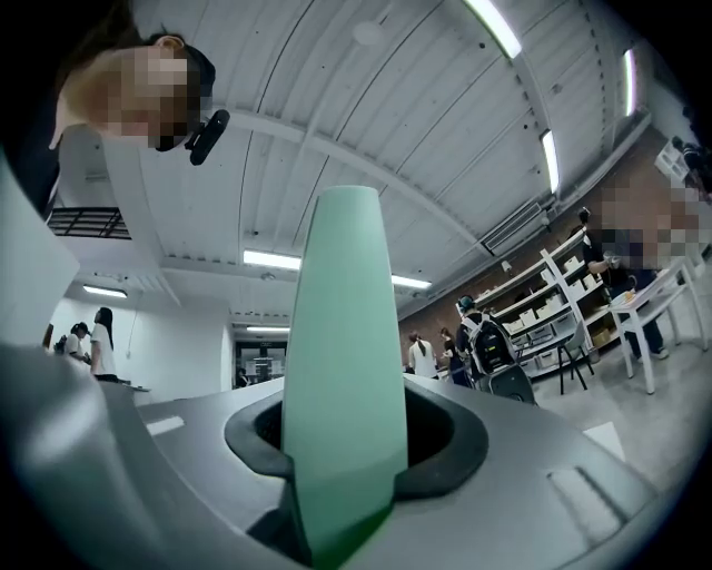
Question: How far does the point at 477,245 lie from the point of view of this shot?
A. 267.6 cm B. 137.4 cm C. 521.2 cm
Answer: A. 267.6 cm

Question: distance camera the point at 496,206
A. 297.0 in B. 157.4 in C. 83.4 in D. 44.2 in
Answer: C. 83.4 in

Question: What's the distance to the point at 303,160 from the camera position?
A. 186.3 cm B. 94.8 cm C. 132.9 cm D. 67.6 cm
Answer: C. 132.9 cm

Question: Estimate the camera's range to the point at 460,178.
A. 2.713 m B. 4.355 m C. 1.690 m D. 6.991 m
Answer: C. 1.690 m

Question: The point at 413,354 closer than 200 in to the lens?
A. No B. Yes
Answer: B. Yes

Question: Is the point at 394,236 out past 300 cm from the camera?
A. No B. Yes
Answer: A. No

